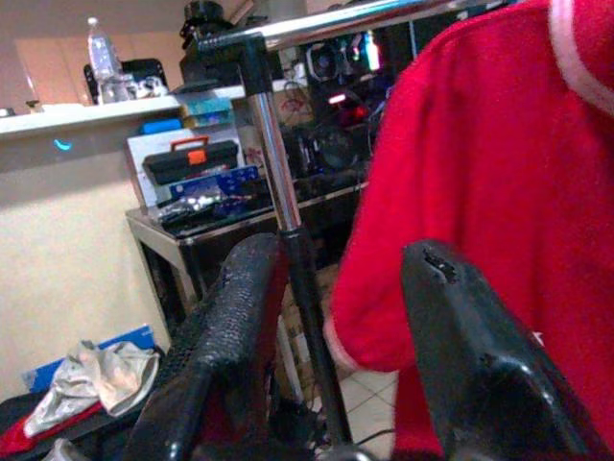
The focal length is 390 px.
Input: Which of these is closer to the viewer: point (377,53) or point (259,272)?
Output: Point (259,272)
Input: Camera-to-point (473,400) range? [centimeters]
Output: Approx. 6.3 cm
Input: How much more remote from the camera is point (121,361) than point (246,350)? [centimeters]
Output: Approx. 110.0 cm
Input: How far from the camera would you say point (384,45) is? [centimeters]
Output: Approx. 106.5 cm
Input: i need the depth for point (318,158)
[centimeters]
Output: Approx. 108.6 cm
